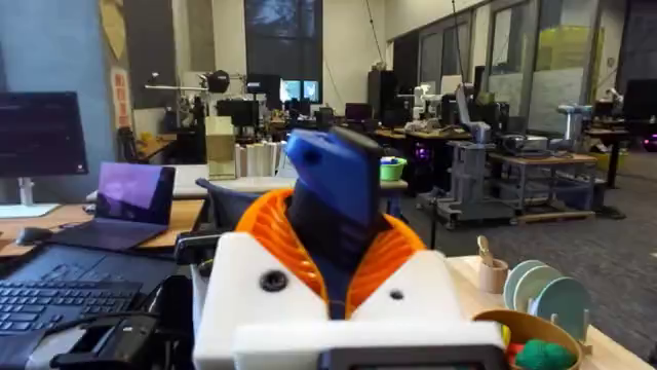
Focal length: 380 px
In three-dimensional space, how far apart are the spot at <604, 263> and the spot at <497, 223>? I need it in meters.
1.11 m.

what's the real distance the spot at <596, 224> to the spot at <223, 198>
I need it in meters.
4.28 m.

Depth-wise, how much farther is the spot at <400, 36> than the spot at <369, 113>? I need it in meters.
1.18 m.

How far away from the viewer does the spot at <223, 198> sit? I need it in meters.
1.53 m.

